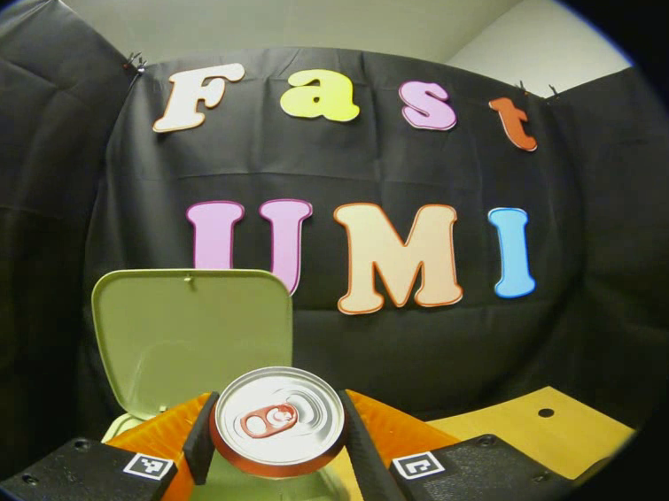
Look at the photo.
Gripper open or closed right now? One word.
Closed

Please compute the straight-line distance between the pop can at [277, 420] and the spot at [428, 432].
6.2cm

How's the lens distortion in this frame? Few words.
Strong wide-angle fisheye, dark corners

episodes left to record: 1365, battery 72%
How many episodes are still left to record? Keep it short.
1365 episodes

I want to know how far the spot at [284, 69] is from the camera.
71.8cm

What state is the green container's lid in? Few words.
Open, standing upright

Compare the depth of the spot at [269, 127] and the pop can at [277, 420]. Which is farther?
the spot at [269, 127]

